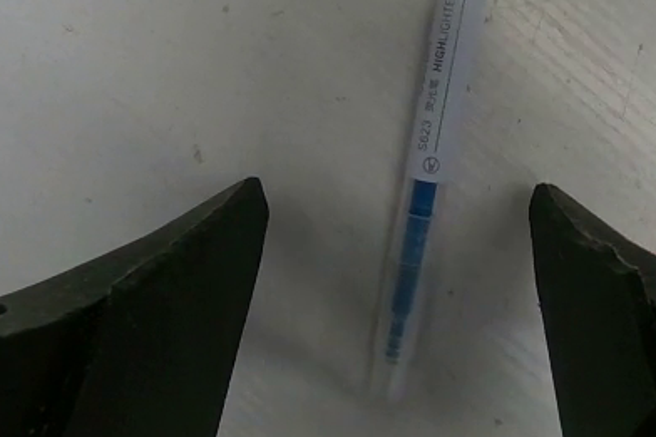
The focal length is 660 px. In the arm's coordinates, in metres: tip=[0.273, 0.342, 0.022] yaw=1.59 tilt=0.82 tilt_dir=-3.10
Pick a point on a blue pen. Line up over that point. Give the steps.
Blue pen: at (462, 0)
Going straight down, the gripper lands at: (396, 199)
Gap right in the picture ≈ 0.014 m
Gap up in the picture ≈ 0.045 m
Picture right, in the arm's axes = (cos(yaw), sin(yaw)) = (cos(1.59), sin(1.59)) = (-0.019, 1.000)
Picture up, in the arm's axes = (-sin(yaw), cos(yaw)) = (-1.000, -0.019)
Move = gap right * picture right + gap up * picture up = 0.014 * (-0.019, 1.000) + 0.045 * (-1.000, -0.019) = (-0.045, 0.013) m
Target = tip + move = (0.273, 0.342) + (-0.045, 0.013) = (0.228, 0.355) m
Length of the move = sqrt((-0.045)^2 + 0.013^2) = 0.047 m
Lined up before moving (within 0.02 m)? 0.047 >= 0.02, so no
